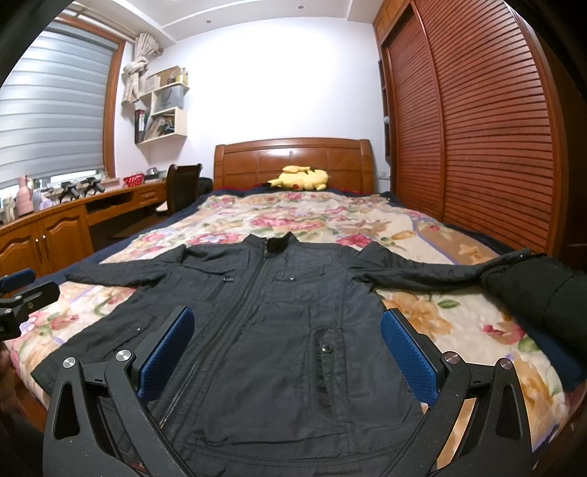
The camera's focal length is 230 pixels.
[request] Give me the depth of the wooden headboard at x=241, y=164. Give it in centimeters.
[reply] Approx. 196.1 cm.
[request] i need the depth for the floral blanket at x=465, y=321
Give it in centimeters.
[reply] Approx. 28.8 cm.
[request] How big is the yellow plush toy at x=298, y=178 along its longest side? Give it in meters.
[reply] Approx. 0.385 m.
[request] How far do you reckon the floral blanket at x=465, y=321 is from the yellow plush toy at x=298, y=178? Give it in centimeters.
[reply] Approx. 160.3 cm.
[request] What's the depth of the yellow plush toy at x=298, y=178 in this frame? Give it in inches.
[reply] Approx. 68.3 in.
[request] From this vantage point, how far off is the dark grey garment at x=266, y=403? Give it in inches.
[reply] Approx. 7.2 in.
